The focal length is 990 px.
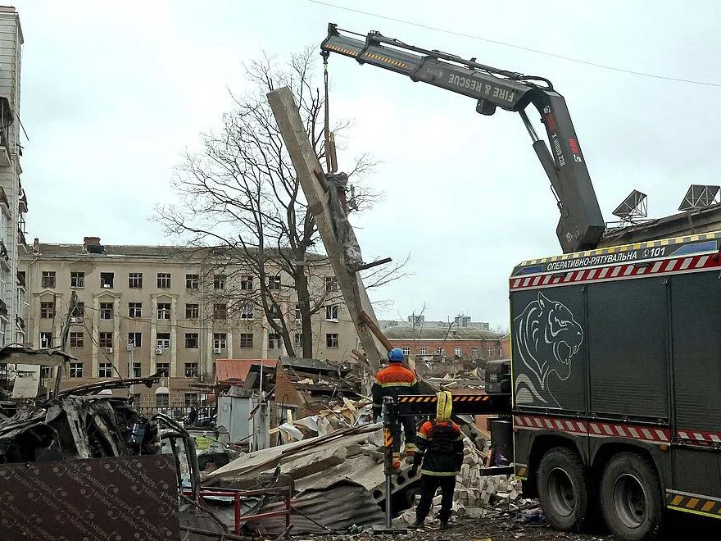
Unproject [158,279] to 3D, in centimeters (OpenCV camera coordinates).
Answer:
(-1531, 71, 7538)

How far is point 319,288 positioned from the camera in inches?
1840

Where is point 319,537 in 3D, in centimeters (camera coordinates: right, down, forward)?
(-47, 308, 1146)

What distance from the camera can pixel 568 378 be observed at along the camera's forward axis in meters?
10.8

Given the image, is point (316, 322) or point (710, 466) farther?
point (316, 322)

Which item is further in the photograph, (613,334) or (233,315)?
(233,315)

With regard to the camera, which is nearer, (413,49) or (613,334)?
(613,334)

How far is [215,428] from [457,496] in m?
14.7

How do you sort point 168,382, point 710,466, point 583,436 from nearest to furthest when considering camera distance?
point 710,466 < point 583,436 < point 168,382

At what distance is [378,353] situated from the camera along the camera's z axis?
2264cm

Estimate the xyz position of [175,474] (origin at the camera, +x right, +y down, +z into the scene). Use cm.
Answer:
(-163, 180, 878)

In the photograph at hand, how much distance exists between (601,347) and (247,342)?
66.2 meters

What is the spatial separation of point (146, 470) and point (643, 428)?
473 centimetres

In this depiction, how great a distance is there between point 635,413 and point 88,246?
233 ft

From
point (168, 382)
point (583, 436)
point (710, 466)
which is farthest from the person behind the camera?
point (168, 382)

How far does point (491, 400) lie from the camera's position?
12479 mm

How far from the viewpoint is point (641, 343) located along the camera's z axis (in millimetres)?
9806

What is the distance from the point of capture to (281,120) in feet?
71.4

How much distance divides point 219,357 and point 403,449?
204 feet

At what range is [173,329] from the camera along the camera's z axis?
2938 inches

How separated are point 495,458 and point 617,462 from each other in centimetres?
324

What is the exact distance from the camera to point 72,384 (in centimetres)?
6979

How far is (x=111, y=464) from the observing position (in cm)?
847
